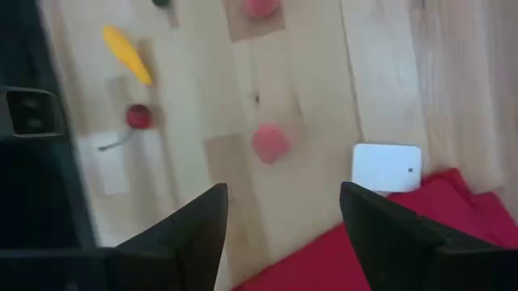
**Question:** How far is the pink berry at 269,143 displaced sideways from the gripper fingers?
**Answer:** Should be 0.002 meters to the left.

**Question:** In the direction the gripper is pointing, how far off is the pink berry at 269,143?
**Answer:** 0.110 meters more.

